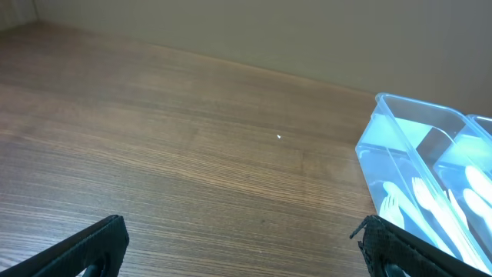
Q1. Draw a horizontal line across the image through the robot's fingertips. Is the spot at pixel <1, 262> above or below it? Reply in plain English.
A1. The spot at pixel <1, 262> appears below the robot's fingertips in the image.

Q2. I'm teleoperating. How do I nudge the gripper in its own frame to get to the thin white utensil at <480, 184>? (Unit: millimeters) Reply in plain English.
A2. Measured from the fingertips in gripper coordinates, the thin white utensil at <480, 184> lies 305 millimeters right, 121 millimeters down and 191 millimeters forward.

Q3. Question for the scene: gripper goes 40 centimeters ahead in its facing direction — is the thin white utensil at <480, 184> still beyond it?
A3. No

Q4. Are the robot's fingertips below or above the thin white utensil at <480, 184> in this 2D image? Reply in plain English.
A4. In the 2D image, the robot's fingertips are below the thin white utensil at <480, 184>.

